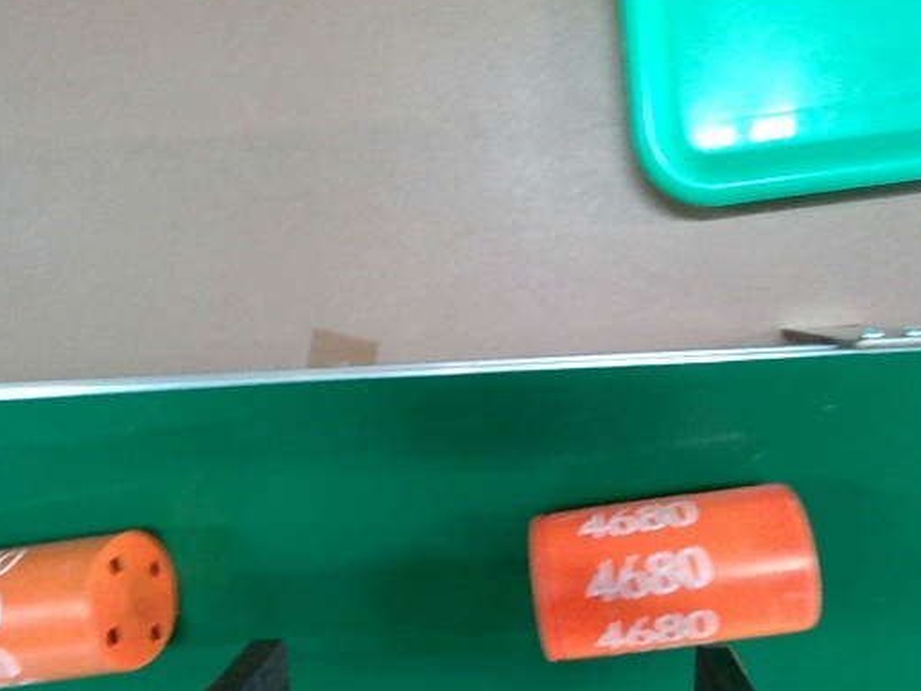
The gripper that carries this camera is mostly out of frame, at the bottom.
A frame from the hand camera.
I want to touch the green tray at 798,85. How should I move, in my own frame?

4.4 inches to the right, 6.9 inches up and 5.1 inches forward from the fingertips.

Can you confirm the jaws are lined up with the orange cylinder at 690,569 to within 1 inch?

no

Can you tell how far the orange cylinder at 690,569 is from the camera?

I'd say 8.1 inches.

